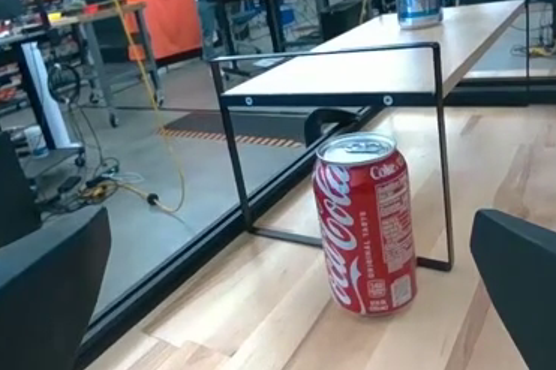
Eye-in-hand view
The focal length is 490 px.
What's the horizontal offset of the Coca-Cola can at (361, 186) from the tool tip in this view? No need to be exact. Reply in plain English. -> 6 cm right to line up with the Coca-Cola can at (361, 186).
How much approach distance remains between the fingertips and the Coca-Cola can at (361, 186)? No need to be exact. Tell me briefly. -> 19 cm forward.
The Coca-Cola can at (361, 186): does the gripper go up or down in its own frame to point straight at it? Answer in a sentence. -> To aim directly at the Coca-Cola can at (361, 186), the end effector must shift, in its own frame, down.
